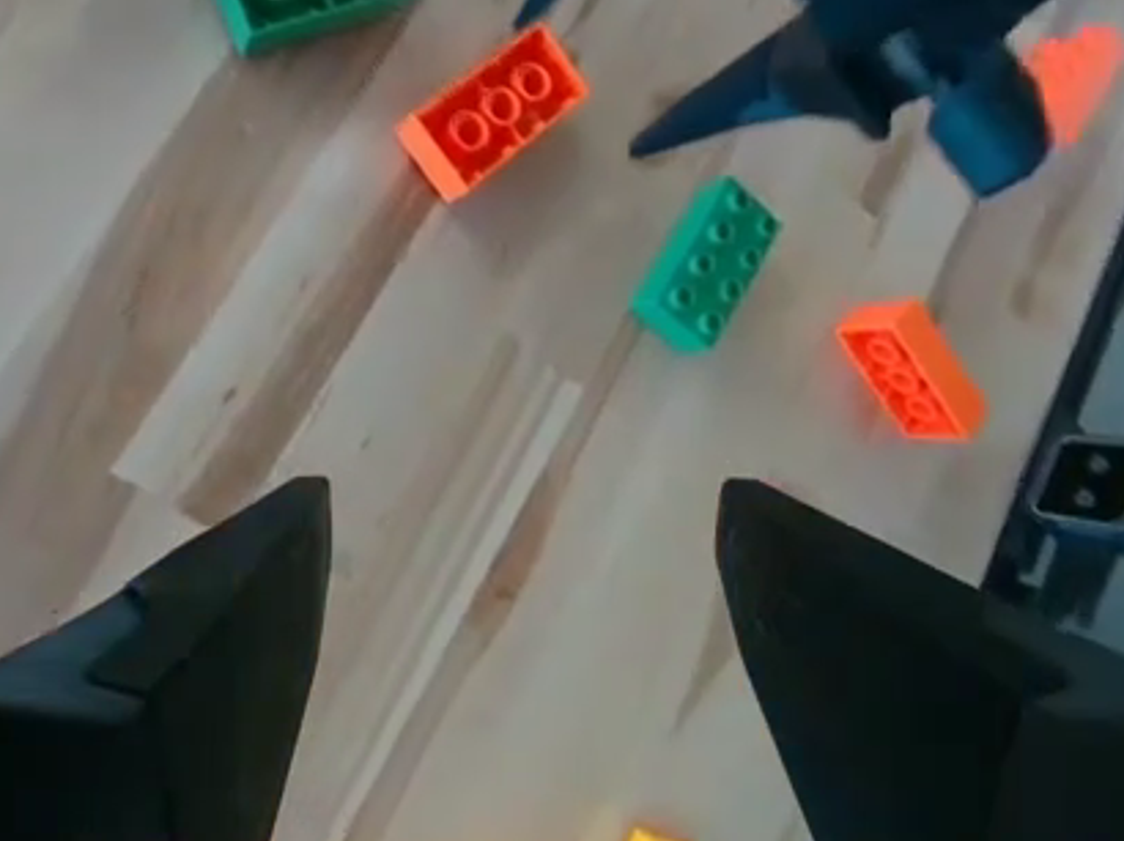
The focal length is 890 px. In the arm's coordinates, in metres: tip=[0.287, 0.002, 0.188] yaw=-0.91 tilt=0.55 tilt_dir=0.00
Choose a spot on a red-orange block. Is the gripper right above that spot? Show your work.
Red-orange block: at (497, 110)
Where the gripper would land: (275, 471)
Gap right in the image ≈ 0.074 m
Gap up in the image ≈ 0.128 m
Image right, in the arm's axes = (cos(yaw), sin(yaw)) = (cos(-0.91), sin(-0.91)) = (0.614, -0.790)
Image up, in the arm's axes = (-sin(yaw), cos(yaw)) = (0.790, 0.614)
Move = gap right · image right + gap up · image up = 0.074 · (0.614, -0.790) + 0.128 · (0.790, 0.614) = (0.147, 0.020) m
New position = tip + move = (0.287, 0.002) + (0.147, 0.020) = (0.434, 0.022) m
Distance to move = √(0.147² + 0.020²) = 0.148 m
Lined up (within 0.02 m)? 0.148 ≥ 0.02, so no
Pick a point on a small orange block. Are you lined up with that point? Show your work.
Small orange block: at (895, 343)
Where the gripper would land: (275, 471)
Gap right in the image ≈ 0.255 m
Gap up in the image ≈ 0.050 m
Image right, in the arm's axes = (cos(yaw), sin(yaw)) = (cos(-0.91), sin(-0.91)) = (0.614, -0.790)
Image up, in the arm's axes = (-sin(yaw), cos(yaw)) = (0.790, 0.614)
Move = gap right · image right + gap up · image up = 0.255 · (0.614, -0.790) + 0.050 · (0.790, 0.614) = (0.196, -0.171) m
New position = tip + move = (0.287, 0.002) + (0.196, -0.171) = (0.483, -0.169) m
Distance to move = √(0.196² + (-0.171)²) = 0.260 m
Lined up (within 0.02 m)? 0.260 ≥ 0.02, so no
